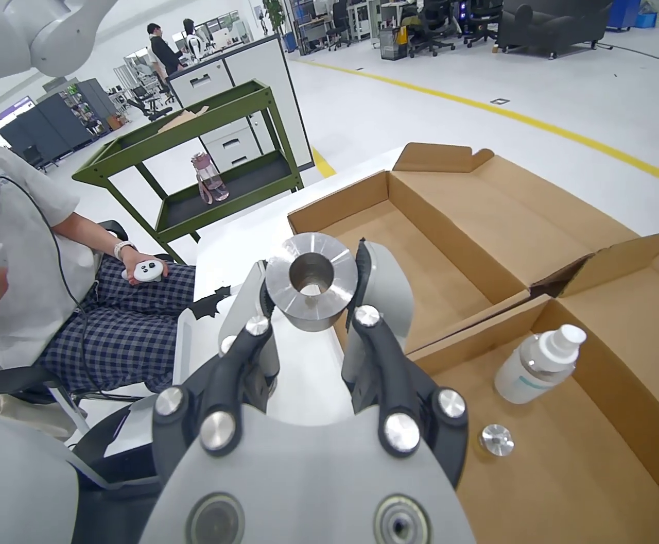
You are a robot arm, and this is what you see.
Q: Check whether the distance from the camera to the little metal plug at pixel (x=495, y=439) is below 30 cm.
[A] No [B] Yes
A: B
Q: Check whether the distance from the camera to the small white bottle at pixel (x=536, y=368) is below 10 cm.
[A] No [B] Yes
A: A
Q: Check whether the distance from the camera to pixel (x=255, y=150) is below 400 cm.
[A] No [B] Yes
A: B
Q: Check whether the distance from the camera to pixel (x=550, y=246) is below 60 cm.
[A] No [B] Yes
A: B
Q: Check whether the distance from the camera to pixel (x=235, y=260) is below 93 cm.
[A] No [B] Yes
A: B
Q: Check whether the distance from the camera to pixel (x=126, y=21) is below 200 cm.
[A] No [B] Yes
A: A
